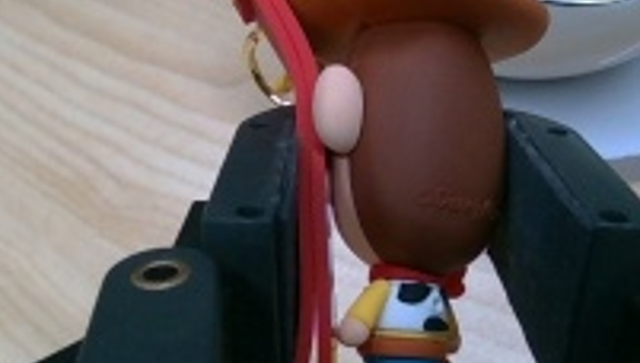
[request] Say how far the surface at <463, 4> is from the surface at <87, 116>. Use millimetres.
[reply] approx. 201mm
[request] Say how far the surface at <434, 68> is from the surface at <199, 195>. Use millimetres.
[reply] approx. 156mm
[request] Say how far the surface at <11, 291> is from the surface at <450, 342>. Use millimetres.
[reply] approx. 177mm
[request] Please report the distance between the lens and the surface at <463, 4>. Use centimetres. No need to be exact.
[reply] approx. 9cm
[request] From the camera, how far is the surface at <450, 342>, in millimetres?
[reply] approx. 86mm
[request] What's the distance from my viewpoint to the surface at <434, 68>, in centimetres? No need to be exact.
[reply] approx. 9cm
